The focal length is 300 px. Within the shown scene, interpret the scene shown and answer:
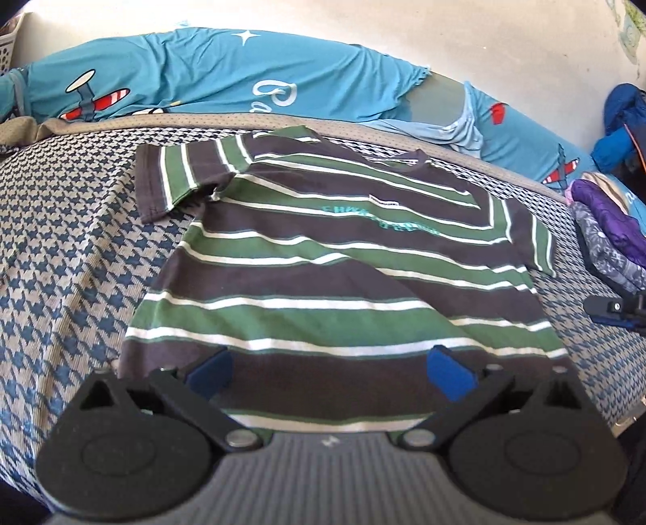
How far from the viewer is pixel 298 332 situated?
18.9 centimetres

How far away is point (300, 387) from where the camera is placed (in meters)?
0.163

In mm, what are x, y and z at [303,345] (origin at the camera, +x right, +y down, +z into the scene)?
(-17, 41, 183)

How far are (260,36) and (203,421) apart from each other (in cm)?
57.2

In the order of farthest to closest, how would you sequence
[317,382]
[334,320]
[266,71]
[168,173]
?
[266,71], [168,173], [334,320], [317,382]

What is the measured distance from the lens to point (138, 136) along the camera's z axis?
1.179 feet

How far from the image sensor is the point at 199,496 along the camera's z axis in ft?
0.131

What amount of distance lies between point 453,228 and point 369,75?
1.110 feet

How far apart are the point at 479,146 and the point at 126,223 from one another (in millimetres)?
648

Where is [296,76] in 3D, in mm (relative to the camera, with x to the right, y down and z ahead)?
(-59, -353, 438)

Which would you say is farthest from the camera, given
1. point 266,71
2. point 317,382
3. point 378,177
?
point 266,71

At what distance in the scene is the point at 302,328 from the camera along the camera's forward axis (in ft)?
0.627

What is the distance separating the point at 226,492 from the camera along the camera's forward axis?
0.042 m

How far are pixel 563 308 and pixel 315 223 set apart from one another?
0.324 meters

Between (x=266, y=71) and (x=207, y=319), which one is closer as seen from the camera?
(x=207, y=319)

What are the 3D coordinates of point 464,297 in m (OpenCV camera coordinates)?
(0.120, 0.017, 0.251)

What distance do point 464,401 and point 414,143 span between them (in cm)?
53.8

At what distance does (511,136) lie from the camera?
56.3 cm

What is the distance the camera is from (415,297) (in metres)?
0.227

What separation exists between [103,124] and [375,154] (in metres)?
0.483

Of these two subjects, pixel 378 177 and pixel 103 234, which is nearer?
pixel 103 234

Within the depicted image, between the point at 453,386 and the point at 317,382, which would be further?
the point at 317,382

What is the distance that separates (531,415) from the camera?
0.190 feet
